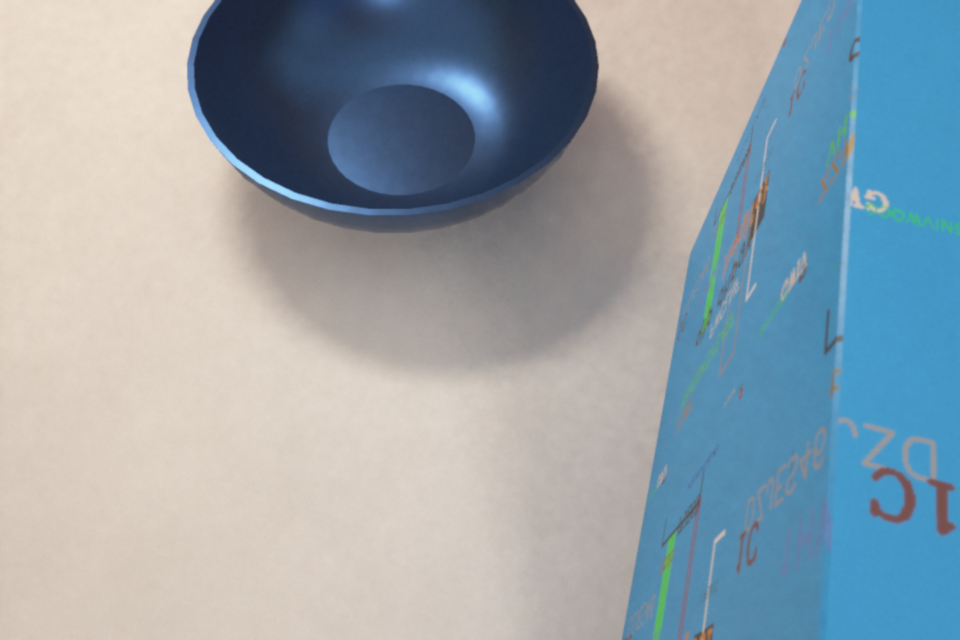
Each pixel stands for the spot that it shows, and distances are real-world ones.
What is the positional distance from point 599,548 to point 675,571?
86mm

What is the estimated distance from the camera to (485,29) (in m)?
0.431

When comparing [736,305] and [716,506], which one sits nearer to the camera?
[716,506]

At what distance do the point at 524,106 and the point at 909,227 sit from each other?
27.9cm

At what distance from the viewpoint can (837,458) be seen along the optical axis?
134mm

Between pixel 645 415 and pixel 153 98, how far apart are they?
0.301m

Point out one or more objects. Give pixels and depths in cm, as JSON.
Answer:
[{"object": "bowl", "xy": [392, 102], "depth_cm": 43.0}]

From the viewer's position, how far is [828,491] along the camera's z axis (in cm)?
13.2

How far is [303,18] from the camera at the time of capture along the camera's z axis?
42.2 centimetres

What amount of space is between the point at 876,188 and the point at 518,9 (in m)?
0.293

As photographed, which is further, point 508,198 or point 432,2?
point 432,2

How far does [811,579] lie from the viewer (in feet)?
0.424

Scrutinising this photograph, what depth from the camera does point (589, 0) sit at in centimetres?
48.1

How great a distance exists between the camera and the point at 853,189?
6.41 inches

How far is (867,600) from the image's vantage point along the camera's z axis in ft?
0.403

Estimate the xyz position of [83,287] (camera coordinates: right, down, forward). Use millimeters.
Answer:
(-180, -15, 372)

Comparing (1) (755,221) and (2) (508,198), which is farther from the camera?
(2) (508,198)

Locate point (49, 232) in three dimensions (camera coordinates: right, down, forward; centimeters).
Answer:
(-20.3, -4.1, 38.6)
